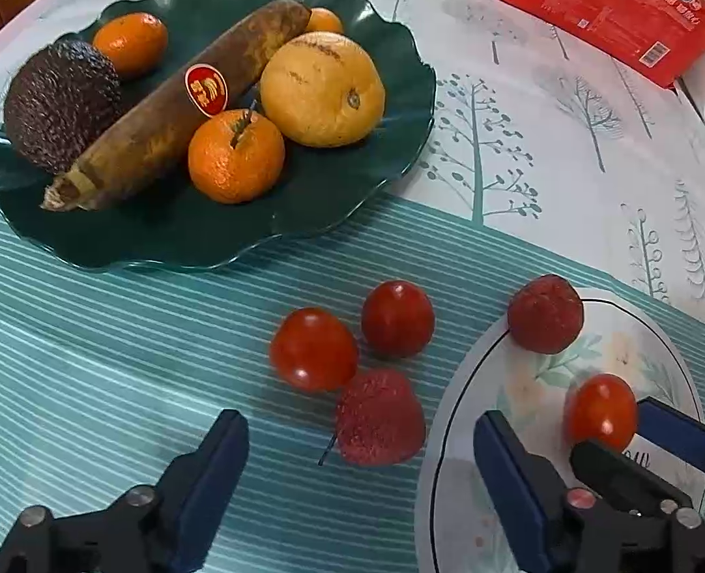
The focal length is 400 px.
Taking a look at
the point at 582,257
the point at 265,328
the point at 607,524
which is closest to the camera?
the point at 607,524

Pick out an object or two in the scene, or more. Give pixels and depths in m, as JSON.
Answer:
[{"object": "browned banana", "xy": [176, 115], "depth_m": 0.140}, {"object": "counter", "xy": [33, 369], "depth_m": 0.125}, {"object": "green plate", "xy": [411, 88], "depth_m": 0.191}, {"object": "lychee", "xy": [380, 418], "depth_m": 0.116}, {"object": "yellow orange", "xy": [323, 88], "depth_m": 0.144}, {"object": "dark avocado", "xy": [59, 105], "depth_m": 0.119}]

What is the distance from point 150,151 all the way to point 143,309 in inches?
2.44

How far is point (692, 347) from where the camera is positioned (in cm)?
18.9

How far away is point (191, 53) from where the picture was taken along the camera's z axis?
200 millimetres

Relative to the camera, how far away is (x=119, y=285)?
0.15 metres

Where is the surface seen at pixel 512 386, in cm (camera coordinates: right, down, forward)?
(6.8, 4.2, 15.8)

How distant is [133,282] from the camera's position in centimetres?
14.8

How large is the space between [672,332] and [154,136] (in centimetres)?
29.2

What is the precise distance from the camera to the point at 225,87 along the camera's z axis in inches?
6.09

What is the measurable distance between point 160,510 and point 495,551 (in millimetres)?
130

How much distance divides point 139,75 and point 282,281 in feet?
0.51

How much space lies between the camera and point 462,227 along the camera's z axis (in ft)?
0.61

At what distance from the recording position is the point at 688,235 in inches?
9.13

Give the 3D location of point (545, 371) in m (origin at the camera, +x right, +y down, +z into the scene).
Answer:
(0.087, 0.037, 0.163)

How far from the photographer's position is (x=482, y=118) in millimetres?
224

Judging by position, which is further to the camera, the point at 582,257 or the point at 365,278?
the point at 582,257

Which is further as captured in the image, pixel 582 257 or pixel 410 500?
pixel 582 257
